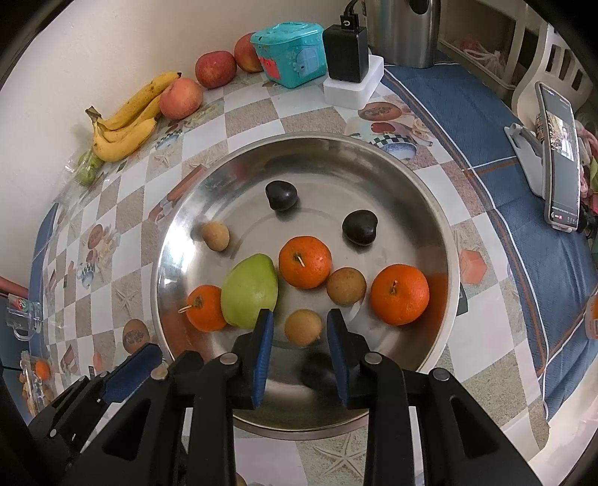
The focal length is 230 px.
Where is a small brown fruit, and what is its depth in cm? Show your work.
Location: (303, 326)
Endpoints: (286, 337), (320, 317)
Span in the image = sqrt((320 - 286)**2 + (337 - 317)**2) = 39 px
Physical span ~ 2.3 cm
Distance = focal length * physical span / span in the image = 230 * 2.3 / 39 = 13.6 cm
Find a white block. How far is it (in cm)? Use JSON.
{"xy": [346, 93], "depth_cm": 20.5}
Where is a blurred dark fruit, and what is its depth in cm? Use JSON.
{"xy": [318, 368], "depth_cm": 15.3}
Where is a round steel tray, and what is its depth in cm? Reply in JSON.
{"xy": [430, 209], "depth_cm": 13.9}
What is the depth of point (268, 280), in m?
0.153
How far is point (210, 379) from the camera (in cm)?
6.6
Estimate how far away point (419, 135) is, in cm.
19.4
